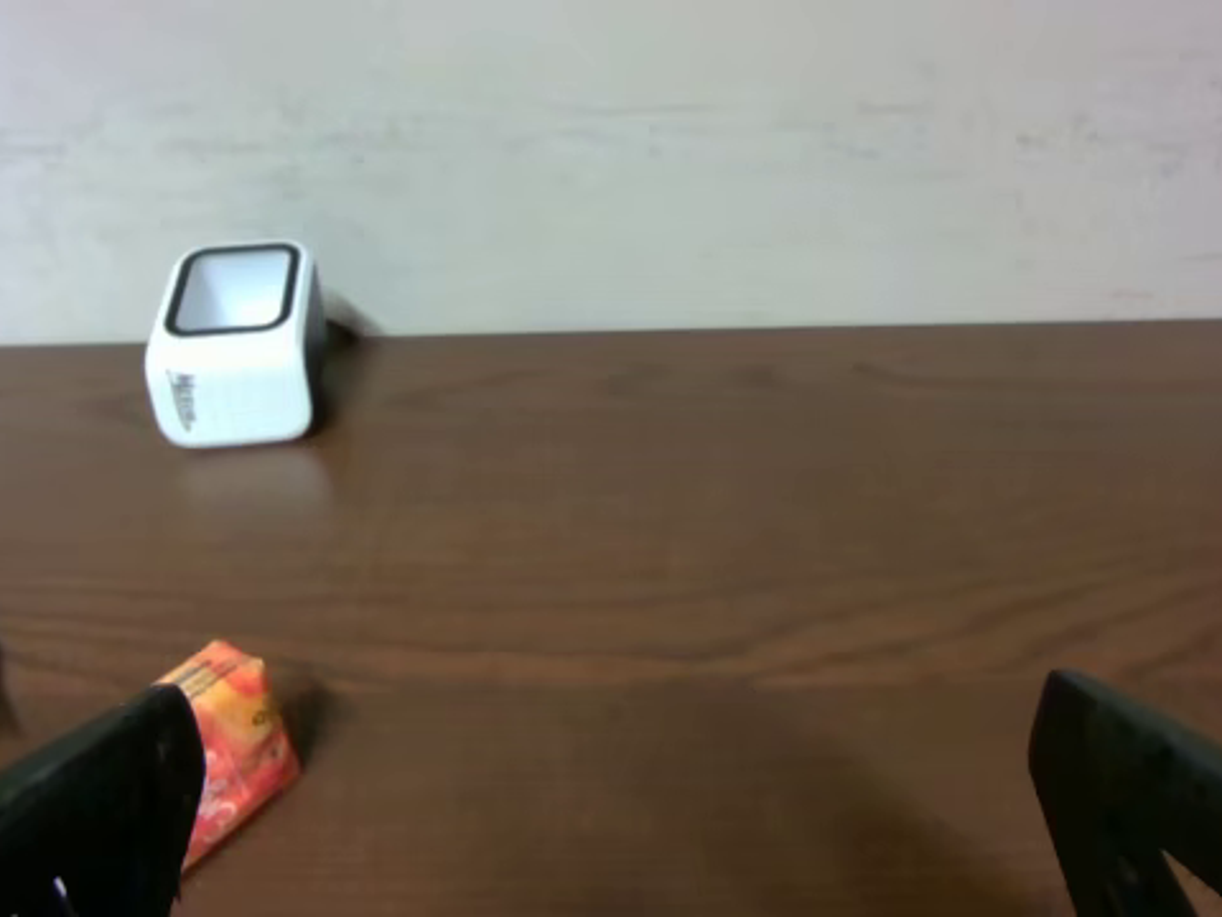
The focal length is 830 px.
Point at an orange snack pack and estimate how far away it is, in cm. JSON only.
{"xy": [220, 678], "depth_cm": 24.8}
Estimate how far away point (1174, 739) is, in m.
0.073
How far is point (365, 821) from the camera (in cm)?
26.5
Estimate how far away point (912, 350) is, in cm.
54.8
